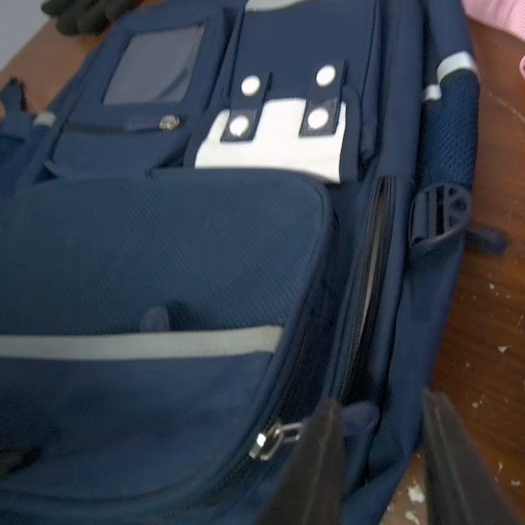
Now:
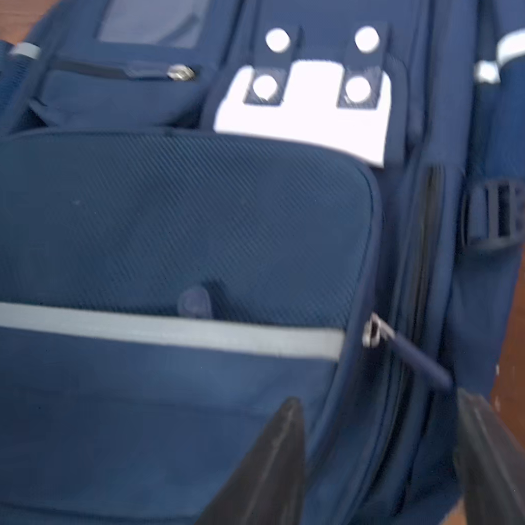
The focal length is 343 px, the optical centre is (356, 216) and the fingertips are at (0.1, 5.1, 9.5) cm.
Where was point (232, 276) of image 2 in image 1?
[194, 292]
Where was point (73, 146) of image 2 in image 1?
[71, 194]
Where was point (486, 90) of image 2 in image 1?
[432, 110]
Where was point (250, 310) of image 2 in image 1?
[206, 319]
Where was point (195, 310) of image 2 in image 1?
[154, 325]
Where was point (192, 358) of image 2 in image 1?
[150, 367]
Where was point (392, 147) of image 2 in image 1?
[347, 165]
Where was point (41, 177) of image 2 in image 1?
[39, 222]
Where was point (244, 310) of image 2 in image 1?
[201, 319]
